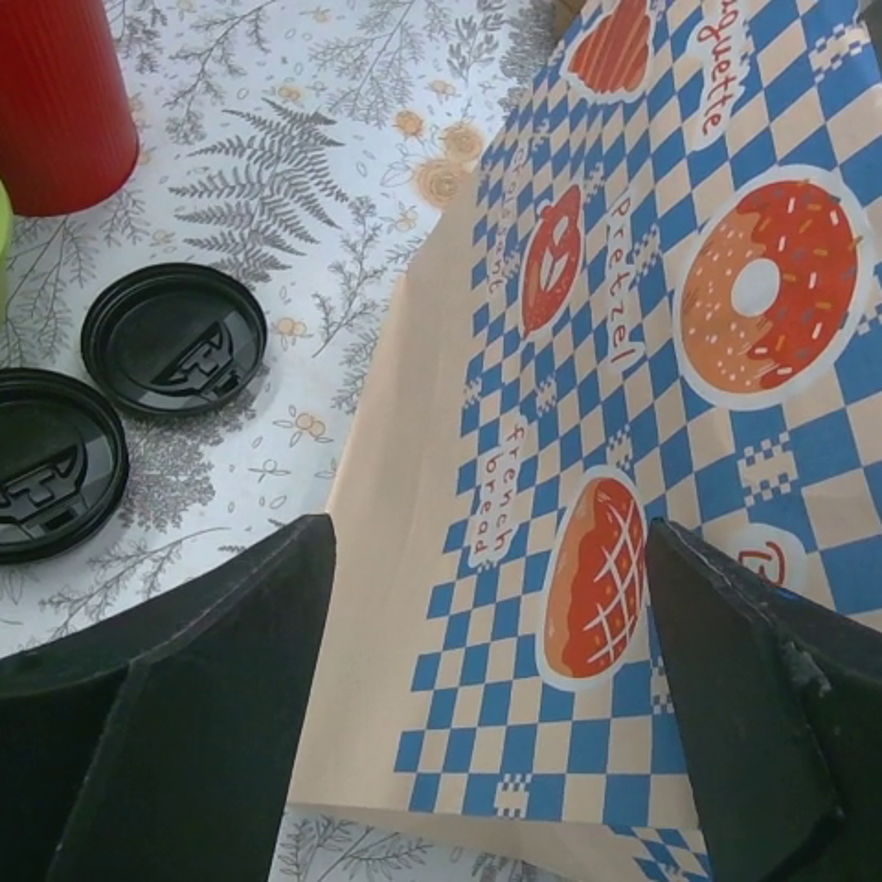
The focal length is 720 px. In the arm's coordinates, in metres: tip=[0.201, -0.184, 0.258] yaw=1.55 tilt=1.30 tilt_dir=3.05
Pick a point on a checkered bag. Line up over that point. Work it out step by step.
Checkered bag: pixel (684, 311)
Where the gripper would land: (412, 624)
Gap right in the picture ≈ 0.044 m
Gap up in the picture ≈ 0.054 m
Picture right, in the arm's axes = (cos(yaw), sin(yaw)) = (cos(1.55), sin(1.55)) = (0.021, 1.000)
Picture up, in the arm's axes = (-sin(yaw), cos(yaw)) = (-1.000, 0.021)
Move = gap right × picture right + gap up × picture up = 0.044 × (0.021, 1.000) + 0.054 × (-1.000, 0.021) = (-0.053, 0.045) m
New position = tip + move = (0.201, -0.184) + (-0.053, 0.045) = (0.148, -0.139) m
Length of the move = √((-0.053)² + 0.045²) = 0.070 m
Lined up to begin with (within 0.02 m)? 0.070 ≥ 0.02, so no
